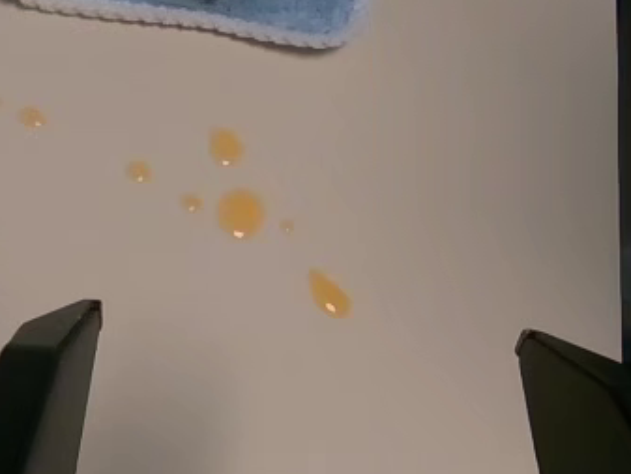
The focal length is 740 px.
Is it the point at 309,38 or the point at 113,296 that's farther from the camera?
the point at 309,38
What's the camera depth reading for the point at 210,21 (metres)? Round it.
0.27 m
How far does the point at 341,2 sit from the point at 287,32 (metres)? Round it.
0.03 m
